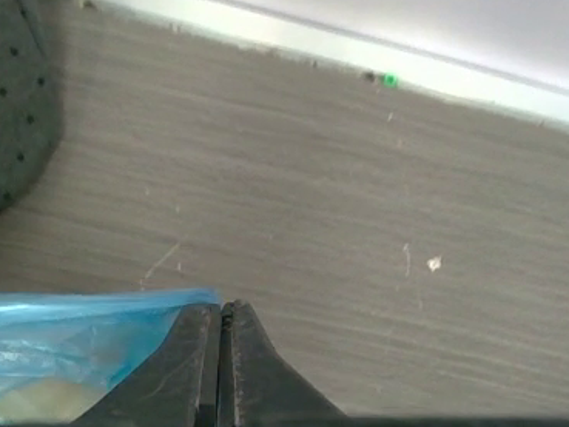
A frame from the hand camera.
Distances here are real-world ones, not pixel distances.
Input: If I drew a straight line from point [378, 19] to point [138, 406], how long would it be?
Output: 15.2 inches
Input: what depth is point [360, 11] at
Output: 16.9 inches
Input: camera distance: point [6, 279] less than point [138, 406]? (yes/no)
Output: No
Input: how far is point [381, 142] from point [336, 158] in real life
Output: 1.2 inches
